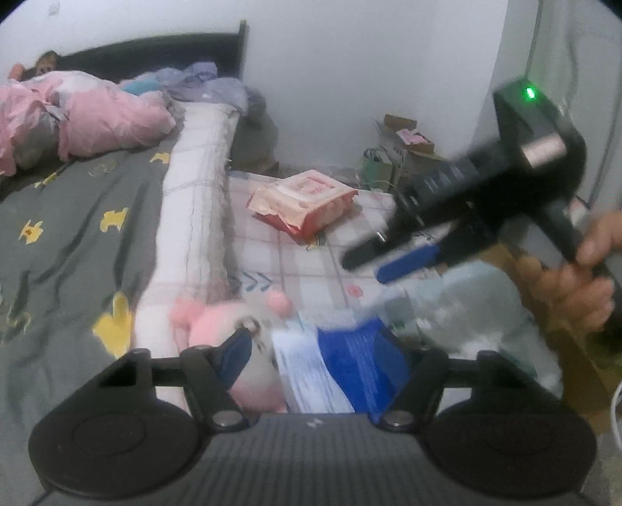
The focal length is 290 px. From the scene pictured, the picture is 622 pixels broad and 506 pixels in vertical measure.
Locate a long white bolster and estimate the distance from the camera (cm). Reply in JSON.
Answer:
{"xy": [191, 218], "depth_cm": 33.5}

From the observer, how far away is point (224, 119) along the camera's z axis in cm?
83.5

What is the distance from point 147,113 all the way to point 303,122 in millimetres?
1301

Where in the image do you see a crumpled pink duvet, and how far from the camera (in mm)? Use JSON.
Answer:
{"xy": [97, 117], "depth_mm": 525}

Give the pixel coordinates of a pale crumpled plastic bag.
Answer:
[478, 308]

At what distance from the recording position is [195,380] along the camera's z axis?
75 millimetres

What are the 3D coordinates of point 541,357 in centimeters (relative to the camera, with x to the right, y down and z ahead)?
(19.9, 8.3, 18.9)

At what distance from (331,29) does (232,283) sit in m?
1.747

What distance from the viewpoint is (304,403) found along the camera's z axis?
18.0cm

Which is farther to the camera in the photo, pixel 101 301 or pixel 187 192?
pixel 187 192

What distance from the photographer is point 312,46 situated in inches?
54.63

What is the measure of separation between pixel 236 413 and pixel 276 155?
6.407 feet

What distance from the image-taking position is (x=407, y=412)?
0.061m

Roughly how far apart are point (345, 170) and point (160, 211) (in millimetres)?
1736

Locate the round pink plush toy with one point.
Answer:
(229,323)

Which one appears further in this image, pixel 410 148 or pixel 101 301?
pixel 410 148

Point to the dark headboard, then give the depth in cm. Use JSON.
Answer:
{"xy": [163, 51], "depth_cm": 119.7}

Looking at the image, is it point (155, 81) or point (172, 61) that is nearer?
point (155, 81)

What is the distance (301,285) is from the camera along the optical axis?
0.375 metres

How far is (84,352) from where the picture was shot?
6.81 inches

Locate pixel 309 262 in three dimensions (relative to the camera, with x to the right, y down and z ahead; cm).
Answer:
(-1.1, -0.2, 41.5)

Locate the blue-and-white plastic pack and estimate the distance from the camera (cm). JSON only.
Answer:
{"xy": [346, 374], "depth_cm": 18.4}

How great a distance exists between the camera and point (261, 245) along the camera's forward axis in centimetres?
42.1
